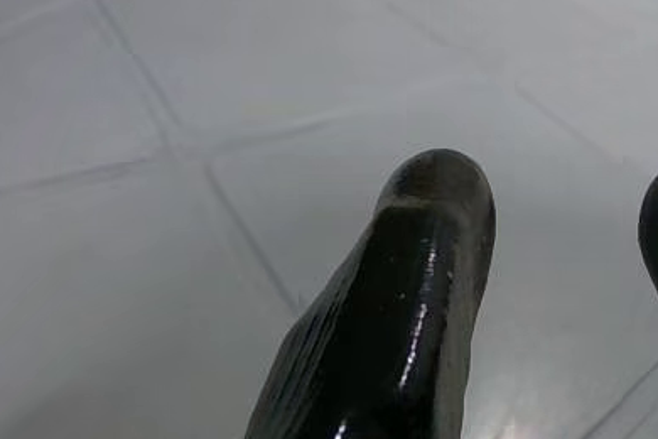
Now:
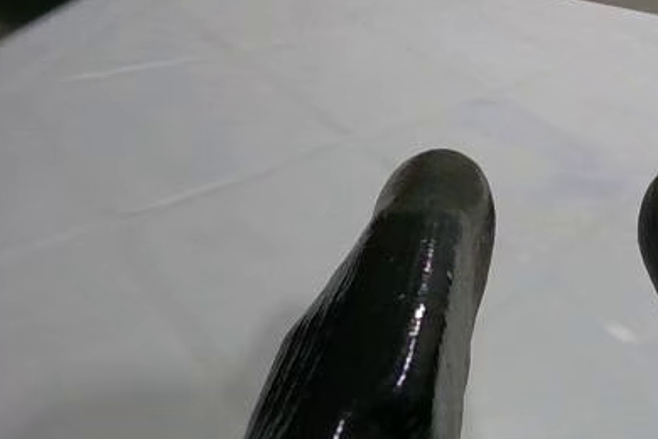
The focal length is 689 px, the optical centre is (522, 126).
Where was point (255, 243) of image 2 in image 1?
[441, 3]
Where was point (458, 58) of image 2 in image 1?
out of view
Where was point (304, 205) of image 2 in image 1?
out of view
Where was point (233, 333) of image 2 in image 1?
[436, 33]
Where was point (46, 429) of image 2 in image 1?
[339, 42]
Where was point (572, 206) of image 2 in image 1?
out of view
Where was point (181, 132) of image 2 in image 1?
out of view
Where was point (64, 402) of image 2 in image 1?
[345, 36]
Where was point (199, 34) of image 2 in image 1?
out of view
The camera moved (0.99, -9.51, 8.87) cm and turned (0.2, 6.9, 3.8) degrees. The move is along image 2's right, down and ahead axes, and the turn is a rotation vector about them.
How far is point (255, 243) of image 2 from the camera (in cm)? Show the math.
Match in image 1: (441, 3)
Lens distortion: small
Corrected for the turn = (441, 3) rotated by (-0.2, -6.9, -3.8) degrees = (347, 11)
Shift in y = 11 - 243 = -232 px
Pixels from centre = 11 - 126 = -115 px
Depth = (focal length * move down - pixels from centre * move ahead) / shift = (689 * (-9.51) - (-115) * 8.87) / (-232) = (-6552.39 - (-1020.05)) / (-232) = -5532.34 / (-232) = 23.8 cm
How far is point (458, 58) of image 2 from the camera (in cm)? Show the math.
Match in image 1: out of view, so can't triangulate
Estimated depth: about 47.1 cm
